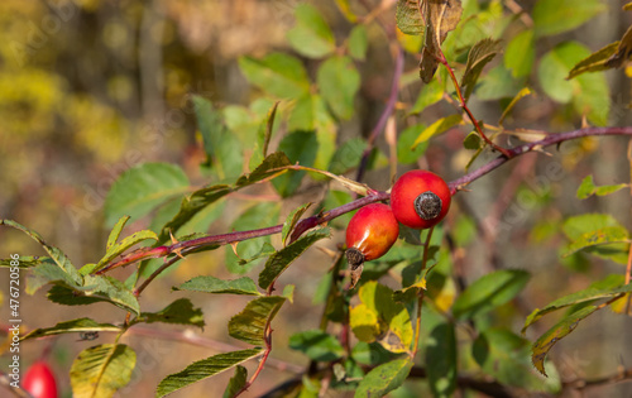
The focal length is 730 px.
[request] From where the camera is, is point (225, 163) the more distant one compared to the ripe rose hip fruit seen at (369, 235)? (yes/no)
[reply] yes
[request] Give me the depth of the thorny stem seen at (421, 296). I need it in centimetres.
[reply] 19.3 cm
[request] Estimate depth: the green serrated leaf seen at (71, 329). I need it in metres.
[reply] 0.186 m
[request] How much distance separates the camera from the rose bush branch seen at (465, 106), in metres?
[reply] 0.187 m
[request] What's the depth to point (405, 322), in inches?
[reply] 7.7 in
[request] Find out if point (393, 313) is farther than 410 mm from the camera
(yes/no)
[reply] no
